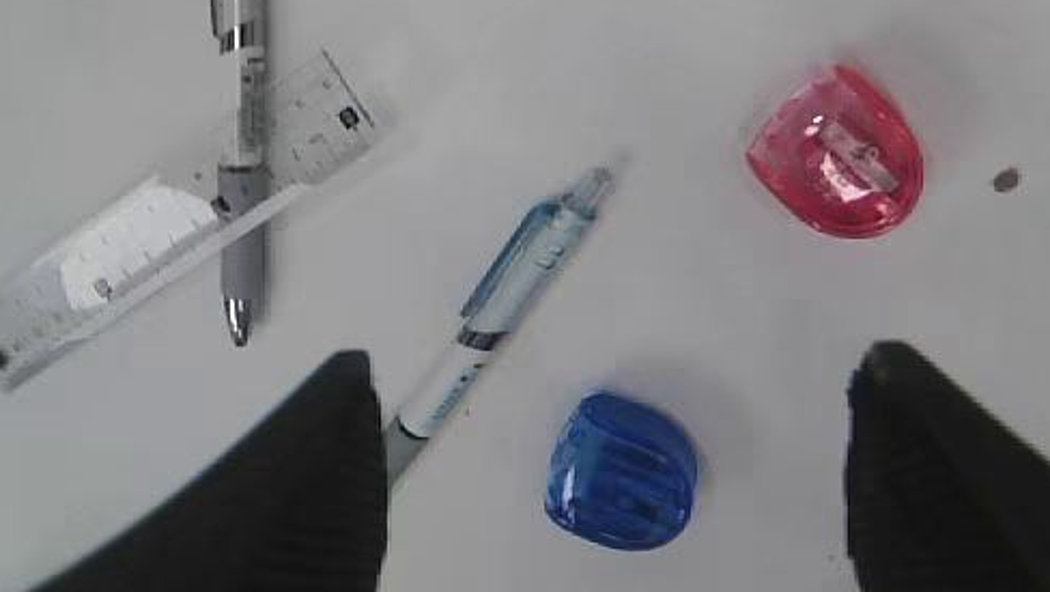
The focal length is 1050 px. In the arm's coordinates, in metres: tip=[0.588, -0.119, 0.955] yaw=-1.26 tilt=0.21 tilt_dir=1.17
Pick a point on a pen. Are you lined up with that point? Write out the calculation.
Pen: at (556, 227)
Where the gripper would land: (698, 72)
Offset right in the image ~ -0.037 m
Offset up in the image ~ -0.042 m
Image right, in the arm's axes = (cos(yaw), sin(yaw)) = (cos(-1.26), sin(-1.26)) = (0.306, -0.952)
Image up, in the arm's axes = (-sin(yaw), cos(yaw)) = (0.952, 0.306)
Move = offset right * image right + offset up * image up = -0.037 * (0.306, -0.952) + (-0.042) * (0.952, 0.306) = (-0.051, 0.022) m
Goal = tip + move = (0.588, -0.119) + (-0.051, 0.022) = (0.537, -0.097) m
Distance to move = sqrt((-0.051)**2 + 0.022**2) = 0.056 m
Lined up (within 0.02 m)? 0.056 >= 0.02, so no
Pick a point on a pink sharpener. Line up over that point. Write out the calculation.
Pink sharpener: at (838, 153)
Where the gripper would land: (698, 72)
Offset right in the image ~ 0.036 m
Offset up in the image ~ -0.016 m
Image right, in the arm's axes = (cos(yaw), sin(yaw)) = (cos(-1.26), sin(-1.26)) = (0.306, -0.952)
Image up, in the arm's axes = (-sin(yaw), cos(yaw)) = (0.952, 0.306)
Move = offset right * image right + offset up * image up = 0.036 * (0.306, -0.952) + (-0.016) * (0.952, 0.306) = (-0.004, -0.039) m
Goal = tip + move = (0.588, -0.119) + (-0.004, -0.039) = (0.584, -0.158) m
Distance to move = sqrt((-0.004)**2 + (-0.039)**2) = 0.039 m
Lined up to begin with (within 0.02 m)? 0.039 >= 0.02, so no
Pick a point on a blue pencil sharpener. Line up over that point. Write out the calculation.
Blue pencil sharpener: at (622, 470)
Where the gripper would land: (698, 72)
Offset right in the image ~ -0.017 m
Offset up in the image ~ -0.106 m
Image right, in the arm's axes = (cos(yaw), sin(yaw)) = (cos(-1.26), sin(-1.26)) = (0.306, -0.952)
Image up, in the arm's axes = (-sin(yaw), cos(yaw)) = (0.952, 0.306)
Move = offset right * image right + offset up * image up = -0.017 * (0.306, -0.952) + (-0.106) * (0.952, 0.306) = (-0.106, -0.016) m
Goal = tip + move = (0.588, -0.119) + (-0.106, -0.016) = (0.482, -0.135) m
Distance to move = sqrt((-0.106)**2 + (-0.016)**2) = 0.107 m
Lined up to begin with (within 0.02 m)? 0.107 >= 0.02, so no
